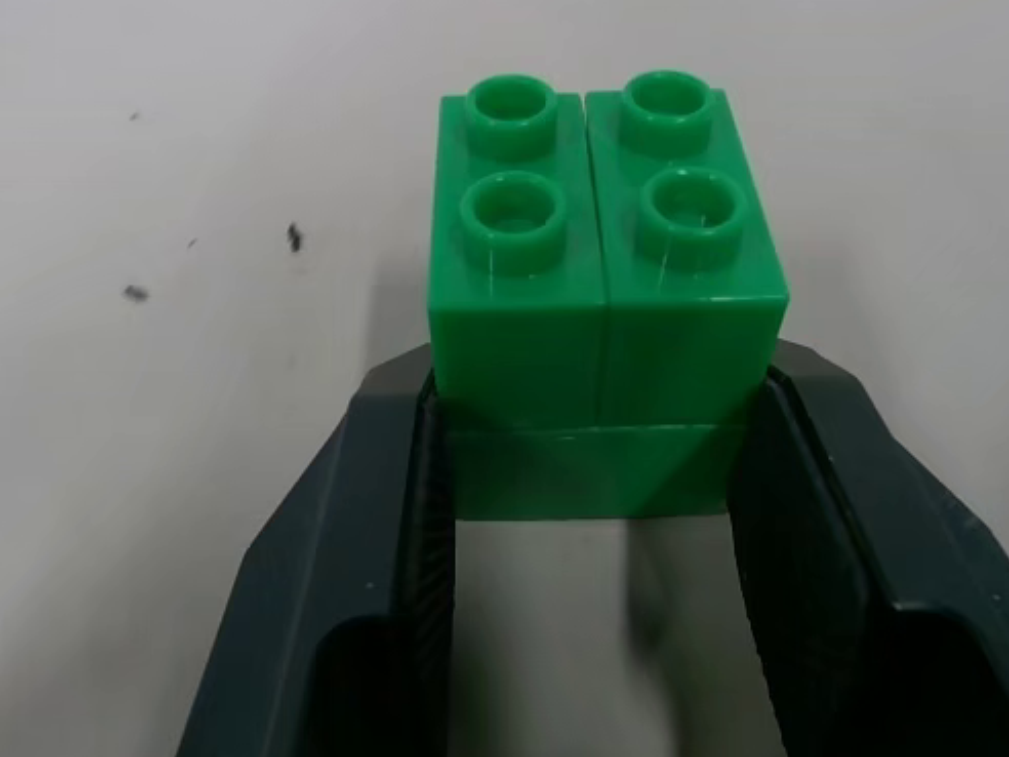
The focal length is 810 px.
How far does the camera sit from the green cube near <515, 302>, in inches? 2.9 in.
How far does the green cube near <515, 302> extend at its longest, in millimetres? 41 mm.
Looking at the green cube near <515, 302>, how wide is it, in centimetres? 1.7 cm.
